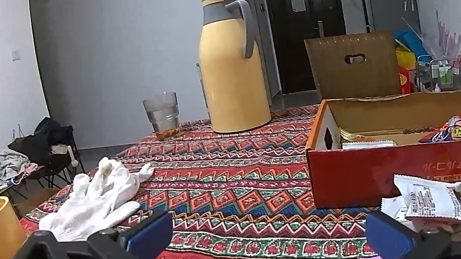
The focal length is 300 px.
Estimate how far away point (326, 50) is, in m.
1.217
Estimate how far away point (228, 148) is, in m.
0.572
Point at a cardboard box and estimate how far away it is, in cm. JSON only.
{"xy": [352, 66], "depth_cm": 121.2}
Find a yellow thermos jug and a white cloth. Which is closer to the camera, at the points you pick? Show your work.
Yellow thermos jug: pixel (230, 61), depth ≈ 62.0 cm
White cloth: pixel (99, 203), depth ≈ 38.2 cm
Compare the depths: 38.2 < 62.0
Answer: white cloth
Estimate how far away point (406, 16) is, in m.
2.707
